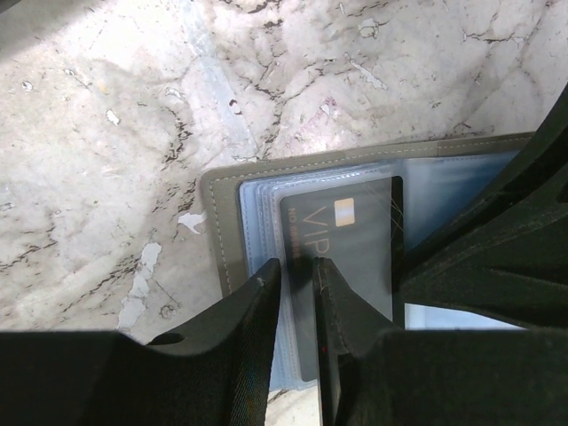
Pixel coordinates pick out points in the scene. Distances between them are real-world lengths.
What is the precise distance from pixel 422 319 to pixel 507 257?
0.063 meters

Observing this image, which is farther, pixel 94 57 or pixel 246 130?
pixel 246 130

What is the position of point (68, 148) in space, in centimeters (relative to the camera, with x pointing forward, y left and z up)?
(12.9, 6.9, 2.1)

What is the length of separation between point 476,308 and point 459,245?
0.097 ft

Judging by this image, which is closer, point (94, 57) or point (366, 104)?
point (94, 57)

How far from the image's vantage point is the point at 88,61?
0.408 ft

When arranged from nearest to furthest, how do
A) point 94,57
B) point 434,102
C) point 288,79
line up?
point 94,57, point 288,79, point 434,102

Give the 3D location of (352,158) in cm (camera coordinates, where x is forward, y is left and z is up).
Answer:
(16.1, -2.9, 2.3)

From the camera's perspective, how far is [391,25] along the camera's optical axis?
15.1cm

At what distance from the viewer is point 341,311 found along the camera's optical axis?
0.293 feet

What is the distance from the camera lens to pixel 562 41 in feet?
0.592

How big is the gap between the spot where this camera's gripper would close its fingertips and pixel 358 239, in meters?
0.030

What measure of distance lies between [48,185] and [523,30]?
0.681 ft

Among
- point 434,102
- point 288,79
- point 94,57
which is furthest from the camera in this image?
point 434,102

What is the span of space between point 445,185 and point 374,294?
0.190 ft

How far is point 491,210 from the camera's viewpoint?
0.463 feet

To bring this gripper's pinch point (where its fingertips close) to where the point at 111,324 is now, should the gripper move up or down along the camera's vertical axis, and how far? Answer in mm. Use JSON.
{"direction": "down", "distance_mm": 22}

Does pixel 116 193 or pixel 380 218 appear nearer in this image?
pixel 116 193

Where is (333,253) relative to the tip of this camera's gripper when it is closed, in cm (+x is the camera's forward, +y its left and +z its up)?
(1.0, -1.6, 0.4)

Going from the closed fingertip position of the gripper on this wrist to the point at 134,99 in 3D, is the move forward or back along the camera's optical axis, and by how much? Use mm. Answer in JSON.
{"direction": "back", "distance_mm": 18}

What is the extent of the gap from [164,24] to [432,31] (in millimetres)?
107

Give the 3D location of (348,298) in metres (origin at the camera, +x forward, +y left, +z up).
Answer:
(0.098, -0.017, -0.022)

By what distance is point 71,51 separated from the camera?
0.122 m

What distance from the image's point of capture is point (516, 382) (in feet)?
0.097

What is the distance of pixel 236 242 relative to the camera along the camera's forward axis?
0.155 m

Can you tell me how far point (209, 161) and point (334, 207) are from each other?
0.168 ft

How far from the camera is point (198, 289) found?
0.157m
